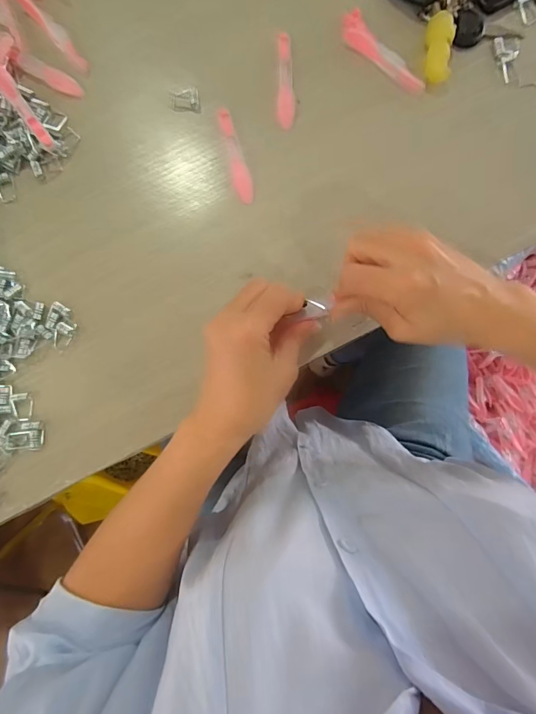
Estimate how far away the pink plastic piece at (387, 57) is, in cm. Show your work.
Endpoints: (347, 12), (417, 92)
Real span ≈ 9.0 cm
Span in pixels = √((417 − 347)² + (92 − 12)²) = 106 px
Focal length ≈ 390 px
Depth = focal length × real span ÷ span in pixels = 390 × 9.0 ÷ 106 = 33.1 cm
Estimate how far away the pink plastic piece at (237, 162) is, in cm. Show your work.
Endpoints: (222, 108), (248, 204)
Real span ≈ 8.4 cm
Span in pixels = √((248 − 222)² + (204 − 108)²) = 99 px
Depth = focal length × real span ÷ span in pixels = 390 × 8.4 ÷ 99 = 33.1 cm
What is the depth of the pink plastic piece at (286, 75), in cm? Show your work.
Endpoints: (286, 33), (285, 130)
Real span ≈ 8.1 cm
Span in pixels = √((286 − 285)² + (130 − 33)²) = 97 px
Depth = focal length × real span ÷ span in pixels = 390 × 8.1 ÷ 97 = 32.6 cm
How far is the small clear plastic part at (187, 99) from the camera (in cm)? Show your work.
Endpoints: (170, 100), (200, 100)
Real span ≈ 2.6 cm
Span in pixels = 200 − 170 = 30 px
Depth = focal length × real span ÷ span in pixels = 390 × 2.6 ÷ 30 = 33.8 cm
